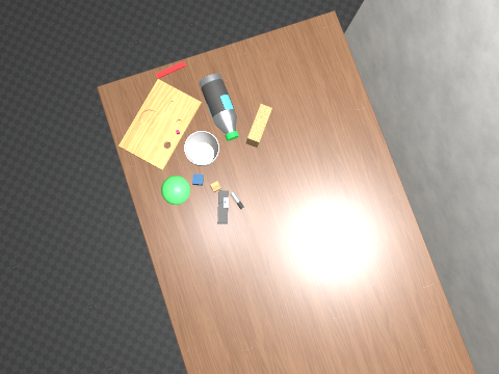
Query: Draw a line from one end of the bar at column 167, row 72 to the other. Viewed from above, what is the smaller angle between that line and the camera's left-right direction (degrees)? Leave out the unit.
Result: 26
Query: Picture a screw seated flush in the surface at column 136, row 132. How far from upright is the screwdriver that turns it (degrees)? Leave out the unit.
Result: 0
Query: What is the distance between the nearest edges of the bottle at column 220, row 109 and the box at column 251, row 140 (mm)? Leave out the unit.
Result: 20
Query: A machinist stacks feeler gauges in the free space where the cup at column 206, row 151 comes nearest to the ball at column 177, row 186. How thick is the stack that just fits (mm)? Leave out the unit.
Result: 39
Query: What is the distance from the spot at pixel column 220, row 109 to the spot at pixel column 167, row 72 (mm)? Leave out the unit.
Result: 174
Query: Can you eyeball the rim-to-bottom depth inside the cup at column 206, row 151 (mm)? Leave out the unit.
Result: 67
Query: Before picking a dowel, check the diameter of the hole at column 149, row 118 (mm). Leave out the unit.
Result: 45
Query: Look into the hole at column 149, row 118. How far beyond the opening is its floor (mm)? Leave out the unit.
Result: 6
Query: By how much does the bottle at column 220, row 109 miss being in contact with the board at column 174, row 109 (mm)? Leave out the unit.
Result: 13
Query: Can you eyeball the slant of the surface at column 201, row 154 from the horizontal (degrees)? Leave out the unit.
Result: 0
